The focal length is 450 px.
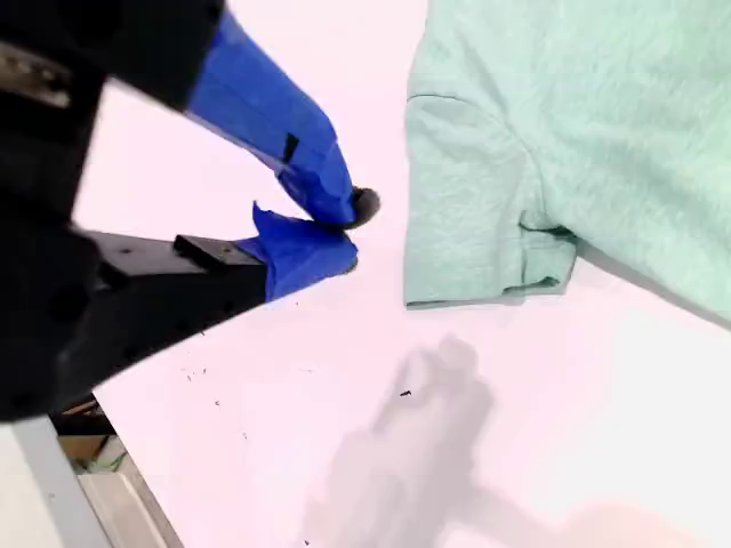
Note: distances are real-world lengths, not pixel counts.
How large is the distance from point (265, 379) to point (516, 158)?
15.9cm

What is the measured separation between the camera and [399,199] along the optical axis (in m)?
0.20

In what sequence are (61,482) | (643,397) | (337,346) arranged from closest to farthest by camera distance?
(643,397), (337,346), (61,482)

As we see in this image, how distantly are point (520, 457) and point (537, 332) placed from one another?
0.04 metres

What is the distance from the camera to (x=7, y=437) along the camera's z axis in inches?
13.65

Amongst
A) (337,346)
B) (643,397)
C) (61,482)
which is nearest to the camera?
(643,397)

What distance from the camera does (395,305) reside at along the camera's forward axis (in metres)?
0.19

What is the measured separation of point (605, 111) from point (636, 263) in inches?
2.11

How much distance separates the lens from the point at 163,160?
0.32 metres

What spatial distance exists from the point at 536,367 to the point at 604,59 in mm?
108

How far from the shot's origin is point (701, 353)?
0.414 feet

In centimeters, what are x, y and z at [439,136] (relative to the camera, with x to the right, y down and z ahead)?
(3.1, -6.3, 19.6)

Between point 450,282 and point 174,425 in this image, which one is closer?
point 450,282

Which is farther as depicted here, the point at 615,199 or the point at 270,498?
the point at 270,498

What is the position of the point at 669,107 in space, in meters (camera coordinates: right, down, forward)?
(0.095, -0.054, 0.141)

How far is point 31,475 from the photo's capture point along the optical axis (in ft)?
1.09

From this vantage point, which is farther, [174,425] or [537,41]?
[174,425]

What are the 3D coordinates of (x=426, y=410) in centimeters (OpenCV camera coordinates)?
(2.2, 5.0, 17.4)

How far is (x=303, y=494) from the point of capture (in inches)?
7.91

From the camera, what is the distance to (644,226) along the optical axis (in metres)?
0.14

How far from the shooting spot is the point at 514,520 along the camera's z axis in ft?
0.48

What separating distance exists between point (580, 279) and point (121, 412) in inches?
11.64

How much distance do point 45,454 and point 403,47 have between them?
1.278 feet
